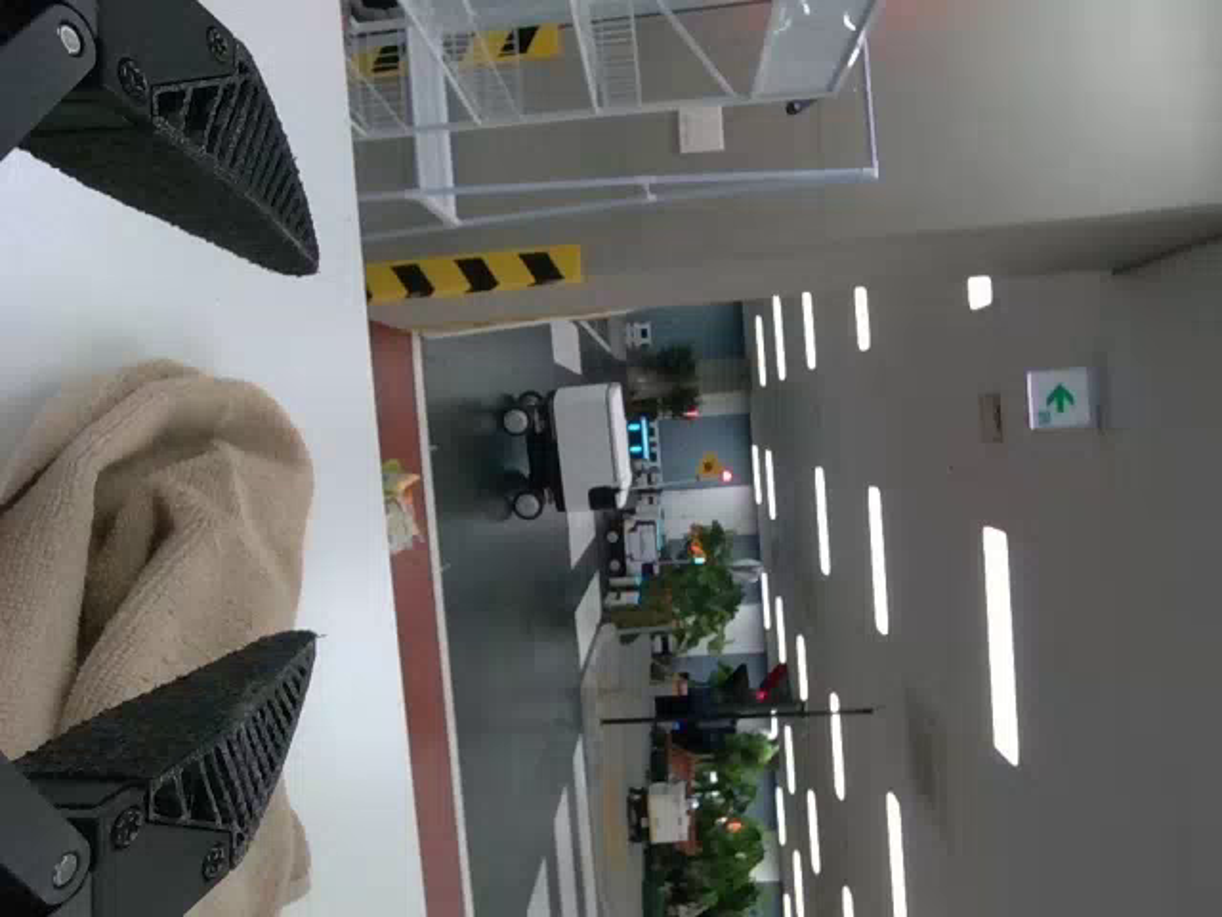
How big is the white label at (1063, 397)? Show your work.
True span ~ 24.3 cm
Endpoints: (1028, 400), (1093, 396)
Span in pixels = sqrt((1093 - 1028)**2 + (400 - 396)**2) = 65 px
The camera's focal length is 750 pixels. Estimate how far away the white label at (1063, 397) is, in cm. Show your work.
Distance = focal length * true span / span in pixels = 750 * 24.3 / 65 = 280.4 cm
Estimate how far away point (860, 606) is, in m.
7.31
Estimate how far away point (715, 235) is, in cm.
207.7
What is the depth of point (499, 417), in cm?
451.0
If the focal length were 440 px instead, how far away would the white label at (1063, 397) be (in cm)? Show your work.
Distance = focal length * true span / span in pixels = 440 * 24.3 / 65 = 164.5 cm
